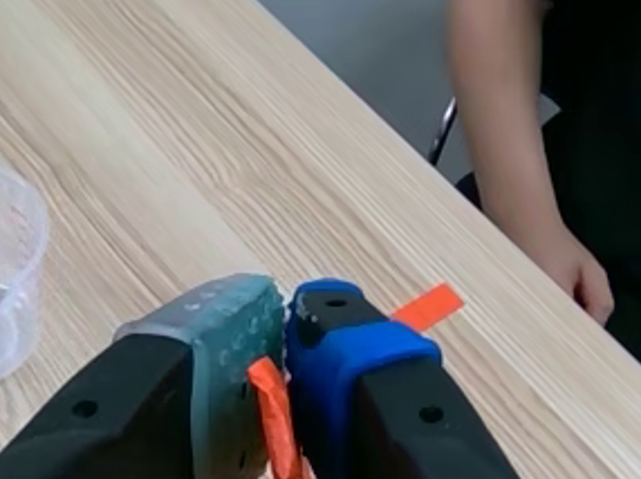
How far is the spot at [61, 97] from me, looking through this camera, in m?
0.59 m
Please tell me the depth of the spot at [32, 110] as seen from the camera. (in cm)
58 cm
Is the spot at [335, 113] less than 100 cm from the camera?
yes
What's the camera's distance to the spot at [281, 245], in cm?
54 cm
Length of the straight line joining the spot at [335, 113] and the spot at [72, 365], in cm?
26 cm
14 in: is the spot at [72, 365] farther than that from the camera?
yes
